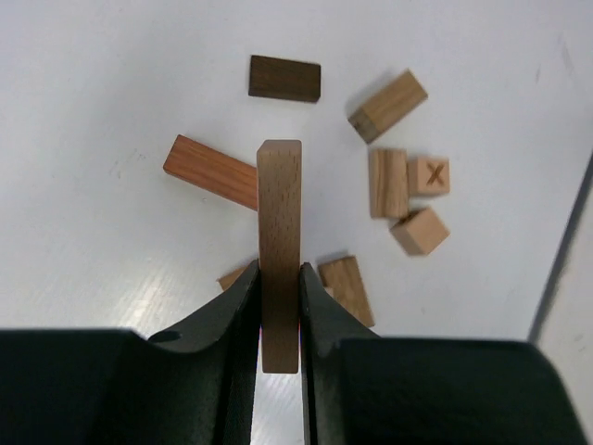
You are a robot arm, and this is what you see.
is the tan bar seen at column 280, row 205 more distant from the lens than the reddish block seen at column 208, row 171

no

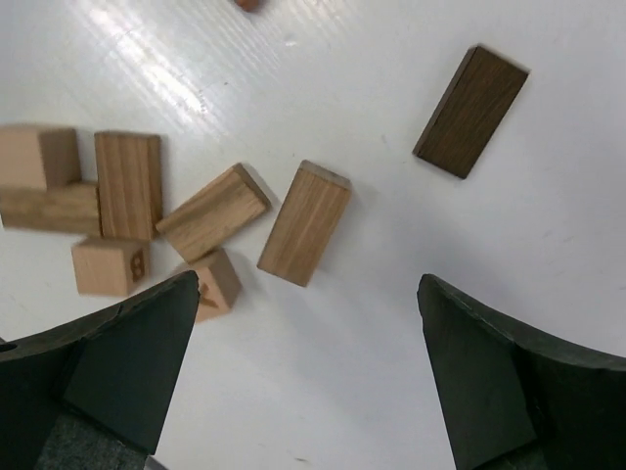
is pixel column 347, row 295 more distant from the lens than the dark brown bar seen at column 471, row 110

yes

